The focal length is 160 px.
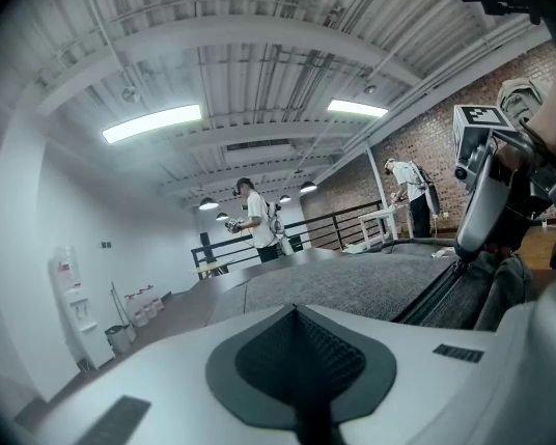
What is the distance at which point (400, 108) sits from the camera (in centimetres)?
215.5

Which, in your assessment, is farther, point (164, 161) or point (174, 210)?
point (174, 210)

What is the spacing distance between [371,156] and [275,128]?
2.541 metres

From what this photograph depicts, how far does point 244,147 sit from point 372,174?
3.331 metres

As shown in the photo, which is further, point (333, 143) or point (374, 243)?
point (333, 143)

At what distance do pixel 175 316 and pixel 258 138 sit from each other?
307.1 centimetres

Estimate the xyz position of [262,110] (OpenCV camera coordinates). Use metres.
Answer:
(-0.302, -1.978, 2.449)

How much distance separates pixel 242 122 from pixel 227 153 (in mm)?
663

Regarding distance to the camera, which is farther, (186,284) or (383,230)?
(186,284)

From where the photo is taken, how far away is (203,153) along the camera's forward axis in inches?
129.40

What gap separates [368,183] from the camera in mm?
3882

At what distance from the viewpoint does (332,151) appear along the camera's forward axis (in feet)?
13.871

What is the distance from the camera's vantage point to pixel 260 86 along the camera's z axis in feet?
6.296

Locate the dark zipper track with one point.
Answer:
(439,296)

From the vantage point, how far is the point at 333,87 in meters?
2.099

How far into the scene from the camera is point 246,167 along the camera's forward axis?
177.12 inches

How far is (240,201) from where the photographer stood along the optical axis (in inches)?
214.29

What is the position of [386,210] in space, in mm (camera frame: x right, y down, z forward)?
(2060, -249, 2575)
